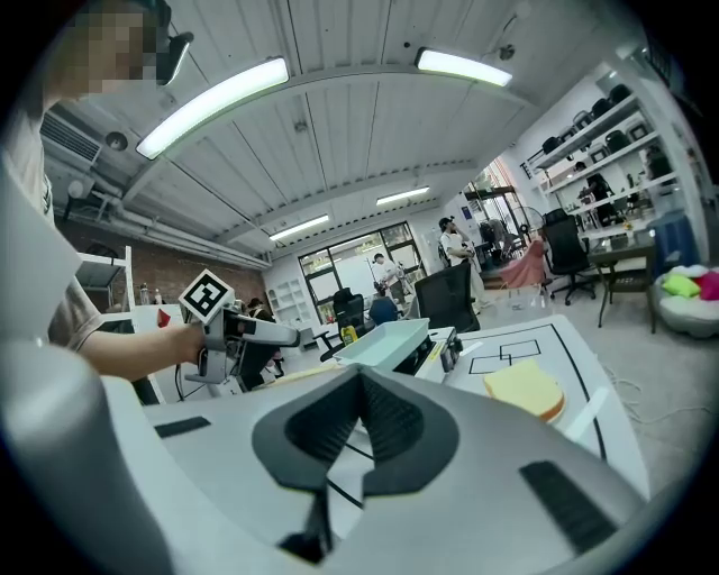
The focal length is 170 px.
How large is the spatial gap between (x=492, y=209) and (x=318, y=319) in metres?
5.874

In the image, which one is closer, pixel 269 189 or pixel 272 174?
pixel 272 174

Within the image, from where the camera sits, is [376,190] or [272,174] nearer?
[272,174]

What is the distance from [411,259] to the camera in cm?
420.3

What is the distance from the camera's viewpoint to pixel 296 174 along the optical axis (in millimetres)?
2092

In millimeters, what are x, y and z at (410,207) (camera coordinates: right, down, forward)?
(1379, -2104, 4251)

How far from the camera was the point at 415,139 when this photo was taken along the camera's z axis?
2047mm

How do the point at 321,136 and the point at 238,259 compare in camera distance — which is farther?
the point at 238,259

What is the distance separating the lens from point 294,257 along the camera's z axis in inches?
165.52

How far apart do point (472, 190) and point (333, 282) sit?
15.887 ft

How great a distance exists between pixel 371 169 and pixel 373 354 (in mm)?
3026

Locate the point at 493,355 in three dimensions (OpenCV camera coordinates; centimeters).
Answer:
(32.9, 17.4, 33.4)

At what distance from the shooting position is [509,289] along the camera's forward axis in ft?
6.596

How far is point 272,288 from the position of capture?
416.0 cm

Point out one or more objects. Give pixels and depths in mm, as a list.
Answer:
- pan [389,341]: 451 mm

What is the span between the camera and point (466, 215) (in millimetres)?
4143

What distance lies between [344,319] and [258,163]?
224.0 centimetres

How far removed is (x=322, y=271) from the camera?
416.5 cm
